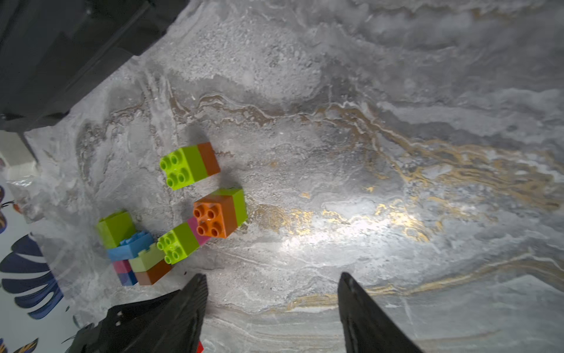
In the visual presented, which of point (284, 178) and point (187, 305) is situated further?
point (284, 178)

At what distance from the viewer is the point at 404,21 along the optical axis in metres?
0.12

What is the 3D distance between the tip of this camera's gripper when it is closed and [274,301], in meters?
0.16

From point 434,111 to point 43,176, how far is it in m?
0.65

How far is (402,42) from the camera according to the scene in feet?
0.42

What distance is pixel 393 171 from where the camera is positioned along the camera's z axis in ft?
0.48

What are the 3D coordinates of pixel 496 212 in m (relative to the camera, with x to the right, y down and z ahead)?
(0.144, 0.024, 0.128)

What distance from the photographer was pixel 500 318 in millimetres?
140

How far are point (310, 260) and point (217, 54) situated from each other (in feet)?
0.66

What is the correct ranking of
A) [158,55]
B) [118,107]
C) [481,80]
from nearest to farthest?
[481,80]
[158,55]
[118,107]

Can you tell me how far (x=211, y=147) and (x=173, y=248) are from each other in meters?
0.11

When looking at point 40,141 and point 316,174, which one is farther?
point 40,141

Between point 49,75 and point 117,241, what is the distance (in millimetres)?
201

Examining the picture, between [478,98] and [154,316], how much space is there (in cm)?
33.0

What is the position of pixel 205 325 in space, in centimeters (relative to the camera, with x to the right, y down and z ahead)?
(-10.1, 21.0, 29.0)

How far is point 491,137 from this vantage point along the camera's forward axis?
4.74 inches

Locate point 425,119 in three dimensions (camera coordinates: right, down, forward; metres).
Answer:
(0.101, -0.033, 0.131)

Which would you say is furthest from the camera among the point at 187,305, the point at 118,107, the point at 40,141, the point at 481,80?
the point at 40,141

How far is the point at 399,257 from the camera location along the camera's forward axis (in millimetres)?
158

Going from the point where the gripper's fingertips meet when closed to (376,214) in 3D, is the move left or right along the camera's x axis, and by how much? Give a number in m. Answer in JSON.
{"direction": "right", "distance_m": 0.082}

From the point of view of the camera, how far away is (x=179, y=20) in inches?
7.58

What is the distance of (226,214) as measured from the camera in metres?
0.18

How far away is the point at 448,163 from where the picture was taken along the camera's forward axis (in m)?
0.13

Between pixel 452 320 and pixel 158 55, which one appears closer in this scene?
pixel 452 320

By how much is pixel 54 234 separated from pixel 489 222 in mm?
740

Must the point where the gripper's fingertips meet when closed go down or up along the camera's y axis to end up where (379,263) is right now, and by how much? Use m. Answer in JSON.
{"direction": "down", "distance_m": 0.021}

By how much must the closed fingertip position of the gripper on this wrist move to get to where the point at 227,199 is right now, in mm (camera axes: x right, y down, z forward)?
(-43, -28, 86)
